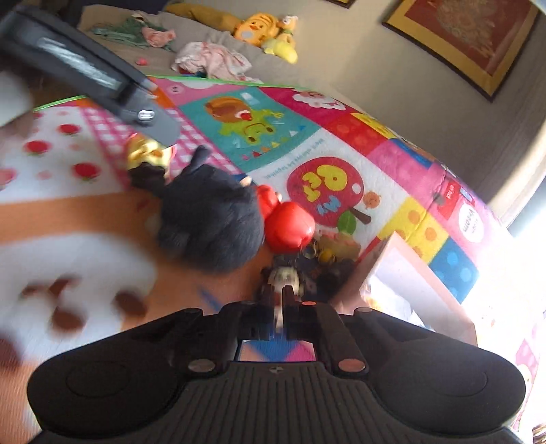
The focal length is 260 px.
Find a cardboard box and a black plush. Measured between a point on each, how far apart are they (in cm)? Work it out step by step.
Cardboard box: pixel (419, 287), depth: about 30.6 cm
Black plush: pixel (212, 225), depth: about 15.5 cm
Gap across the image: about 25.1 cm
Depth gap = 30.6 - 15.5 = 15.1 cm
Straight-line distance = sqrt(gap across the image^2 + depth gap^2) = sqrt(25.1^2 + 15.1^2) = 29.3 cm
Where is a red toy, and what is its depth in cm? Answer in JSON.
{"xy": [289, 227], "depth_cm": 24.2}
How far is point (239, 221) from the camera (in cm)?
16.2
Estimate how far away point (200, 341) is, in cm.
6.8
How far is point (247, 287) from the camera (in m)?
0.205
